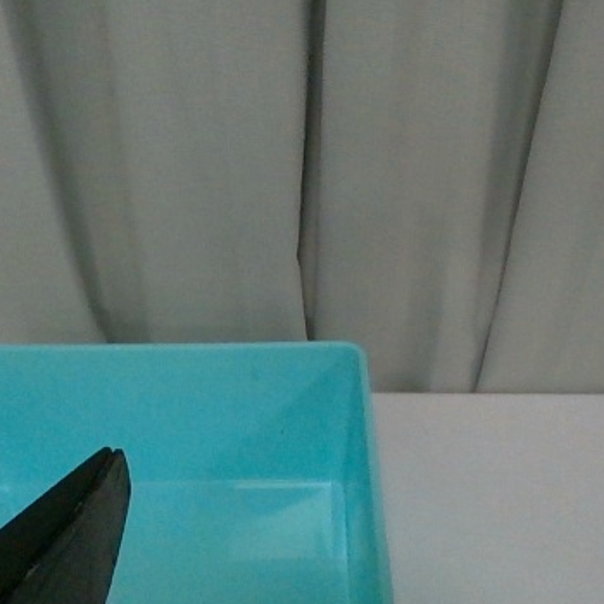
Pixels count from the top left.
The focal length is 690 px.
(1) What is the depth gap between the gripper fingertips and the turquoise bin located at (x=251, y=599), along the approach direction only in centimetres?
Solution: 16.3cm.
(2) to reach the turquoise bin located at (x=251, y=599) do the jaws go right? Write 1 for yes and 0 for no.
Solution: 0
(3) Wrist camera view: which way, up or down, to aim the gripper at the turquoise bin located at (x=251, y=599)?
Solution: Down.
